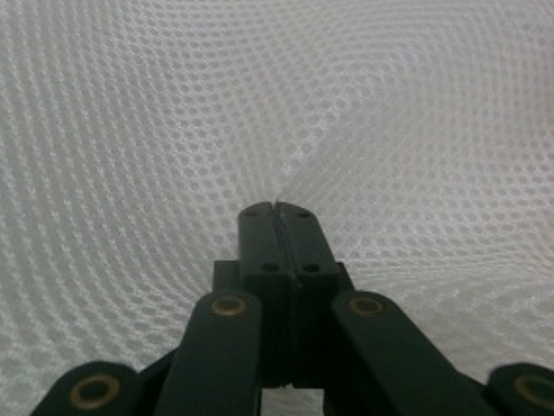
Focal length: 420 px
The extra depth of the surface at (x=119, y=339) over the surface at (x=467, y=395) is 0.049 metres.
The photo places the surface at (x=313, y=372) at a depth of 0.083 metres.
The distance between the lens and the surface at (x=288, y=280) is 0.084 metres.
The surface at (x=310, y=166) sits 0.160 metres from the camera.
The surface at (x=119, y=339) and the surface at (x=127, y=168) are 0.064 metres apart.
Along the camera's viewing axis, the surface at (x=127, y=168) is 0.144 metres out.
The straight-line distance between the surface at (x=310, y=166) and the surface at (x=288, y=280) is 0.082 metres.
Measured point to point, the surface at (x=74, y=195) and the surface at (x=313, y=372) are 0.093 metres apart.
